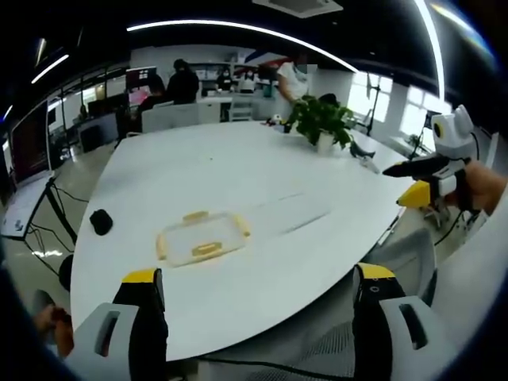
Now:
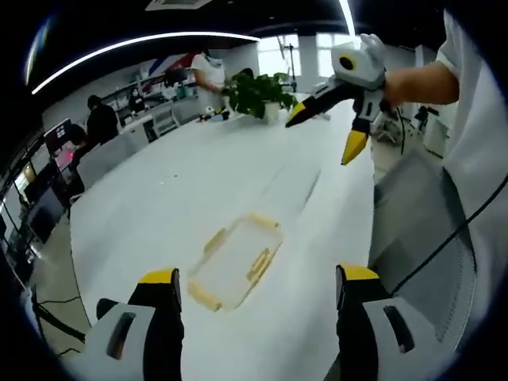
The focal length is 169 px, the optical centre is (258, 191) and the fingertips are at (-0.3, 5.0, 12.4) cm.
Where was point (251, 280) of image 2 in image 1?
[194, 256]
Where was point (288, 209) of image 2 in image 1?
[270, 228]
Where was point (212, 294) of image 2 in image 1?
[165, 248]
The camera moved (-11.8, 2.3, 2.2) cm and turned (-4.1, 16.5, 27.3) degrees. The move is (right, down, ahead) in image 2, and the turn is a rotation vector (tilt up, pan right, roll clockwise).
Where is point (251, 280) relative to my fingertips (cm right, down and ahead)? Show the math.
Match in image 1: (194, 256)
Lens distortion: small
Without the rotation = (194, 256) rotated by (4.1, -16.5, -27.3) degrees = (176, 286)
Parallax in x = 176 − 251 = -75 px
Pixels from centre = 176 − 258 = -82 px
Depth = (focal length × move right − pixels from centre × move ahead) ÷ parallax = (169 × (-11.8) − (-82) × 2.2) ÷ (-75) = (-1994.2 − (-180.4)) ÷ (-75) = -1813.8 ÷ (-75) = 24.2 cm
Right of the camera ≈ -1.2 cm
Down from the camera ≈ 14.2 cm
Offset = (right, down, depth) − fingertips = (-1.2, 14.2, 24.2) − (-0.3, 5.0, 12.4) = (-0.9, 9.2, 11.8) cm
Would the fingertips close on that exact spot? no
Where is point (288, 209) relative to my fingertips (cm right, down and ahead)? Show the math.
Match in image 1: (270, 228)
Lens distortion: small
Without the rotation = (270, 228) rotated by (4.1, -16.5, -27.3) degrees = (236, 218)
Parallax in x = 236 − 288 = -52 px
Pixels from centre = 236 − 258 = -22 px
Depth = (focal length × move right − pixels from centre × move ahead) ÷ parallax = (169 × (-11.8) − (-22) × 2.2) ÷ (-52) = (-1994.2 − (-48.4)) ÷ (-52) = -1945.8 ÷ (-52) = 37.4 cm
Right of the camera = (x − centre x) × depth ÷ focal length = (288 − 258) × 37.4 ÷ 169 = 6.6 cm
Down from the camera = (y − centre y) × depth ÷ focal length = (209 − 191) × 37.4 ÷ 169 = 4.0 cm
Offset = (right, down, depth) − fingertips = (6.6, 4.0, 37.4) − (-0.3, 5.0, 12.4) = (6.9, -1.0, 25.0) cm
Would the fingertips close on that exact spot? no
